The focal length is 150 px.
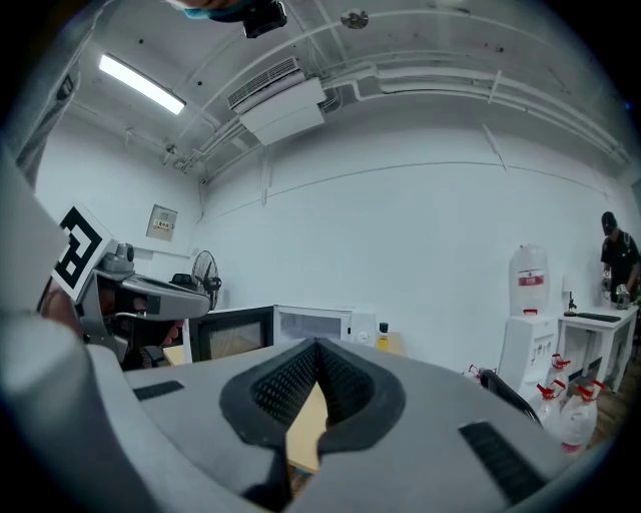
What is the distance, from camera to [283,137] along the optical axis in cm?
147.2

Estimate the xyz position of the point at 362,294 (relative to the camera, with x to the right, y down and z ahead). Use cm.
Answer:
(30.8, 27.0, 108.7)

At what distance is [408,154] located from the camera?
1.099 metres

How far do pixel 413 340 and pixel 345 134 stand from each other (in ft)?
6.700

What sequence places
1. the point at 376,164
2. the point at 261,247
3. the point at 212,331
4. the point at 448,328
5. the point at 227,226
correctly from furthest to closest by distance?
1. the point at 227,226
2. the point at 261,247
3. the point at 376,164
4. the point at 448,328
5. the point at 212,331

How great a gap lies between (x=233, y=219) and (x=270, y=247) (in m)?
0.837

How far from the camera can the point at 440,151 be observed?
3.214ft

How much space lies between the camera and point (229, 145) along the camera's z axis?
1.707m

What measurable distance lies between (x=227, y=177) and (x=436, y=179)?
9.225 feet

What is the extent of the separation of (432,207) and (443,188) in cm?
21.1

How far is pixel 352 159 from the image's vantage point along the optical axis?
1.309 m

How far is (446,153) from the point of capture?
955 mm

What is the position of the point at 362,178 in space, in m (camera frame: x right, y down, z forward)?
(0.369, -0.704, 1.234)

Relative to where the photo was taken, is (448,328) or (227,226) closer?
(448,328)

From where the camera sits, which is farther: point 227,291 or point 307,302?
point 227,291

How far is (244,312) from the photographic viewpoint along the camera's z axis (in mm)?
486

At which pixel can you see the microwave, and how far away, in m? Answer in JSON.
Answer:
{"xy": [311, 326], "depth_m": 0.823}

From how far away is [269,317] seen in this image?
585 millimetres
